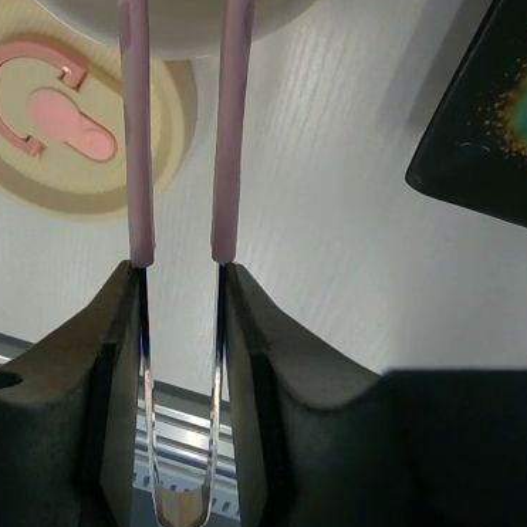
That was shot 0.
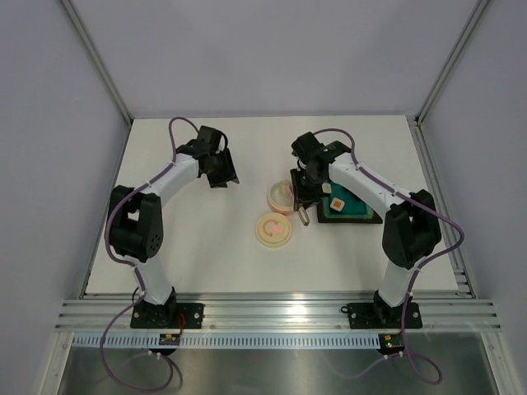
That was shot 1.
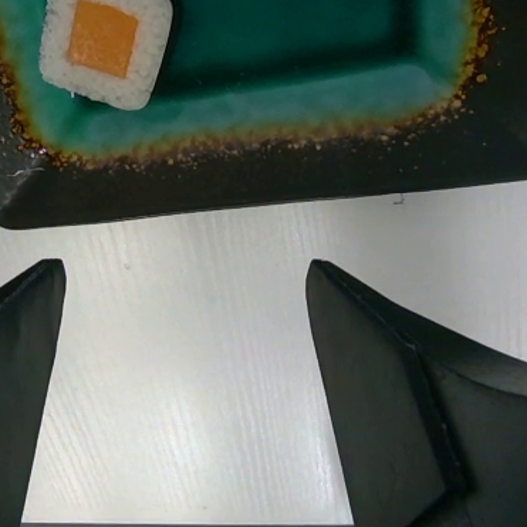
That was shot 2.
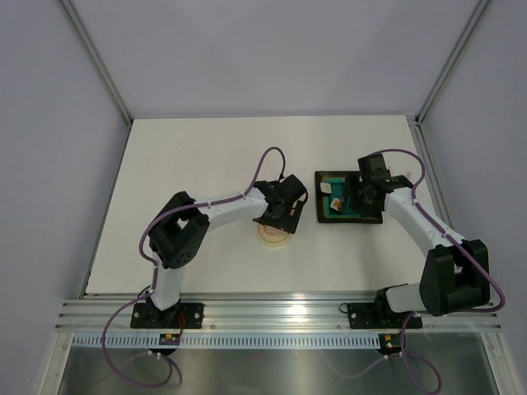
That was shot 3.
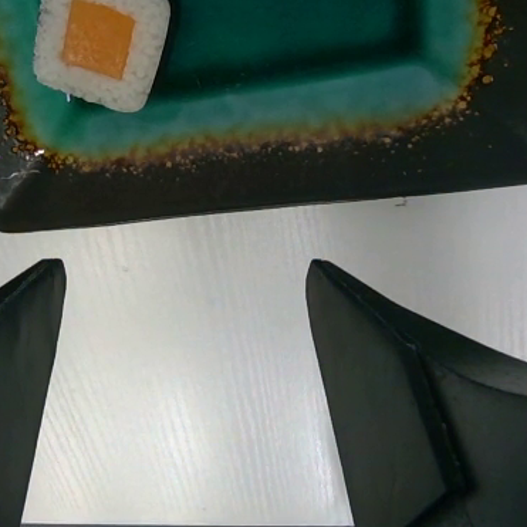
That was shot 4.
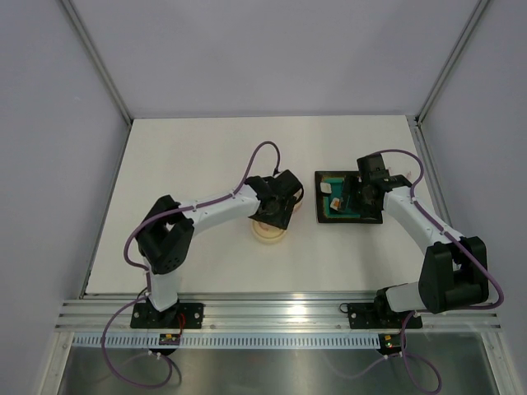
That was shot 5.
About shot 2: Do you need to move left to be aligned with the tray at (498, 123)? no
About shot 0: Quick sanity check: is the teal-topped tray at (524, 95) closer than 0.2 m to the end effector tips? yes
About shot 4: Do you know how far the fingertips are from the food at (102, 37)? Approximately 0.077 m.
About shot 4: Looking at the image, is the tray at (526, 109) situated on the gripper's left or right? Confirmed: right.
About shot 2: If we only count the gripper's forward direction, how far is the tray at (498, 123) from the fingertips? Looks like 0.051 m.
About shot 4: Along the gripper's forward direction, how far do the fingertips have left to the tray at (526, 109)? It's 0.048 m.
